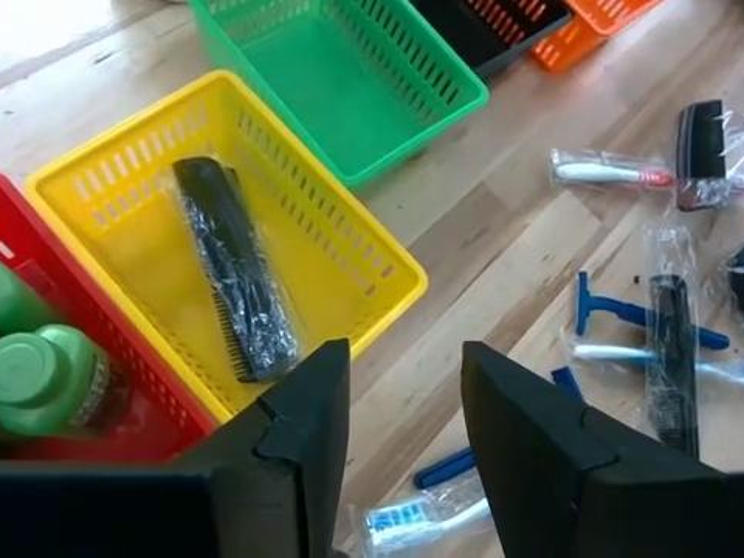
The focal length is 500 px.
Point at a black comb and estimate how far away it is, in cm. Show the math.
Pixel: (234, 279)
Endpoints: (209, 276), (262, 258)
Apparent span = √((262 − 209)² + (276 − 258)²) = 56 px
True span ≈ 3.0 cm
Depth = focal length × true span ÷ apparent span = 500 × 3.0 ÷ 56 = 26.8 cm
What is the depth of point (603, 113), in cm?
39.1
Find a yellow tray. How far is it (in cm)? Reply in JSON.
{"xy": [374, 254], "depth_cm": 25.9}
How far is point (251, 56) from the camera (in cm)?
32.7
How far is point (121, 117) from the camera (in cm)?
29.7
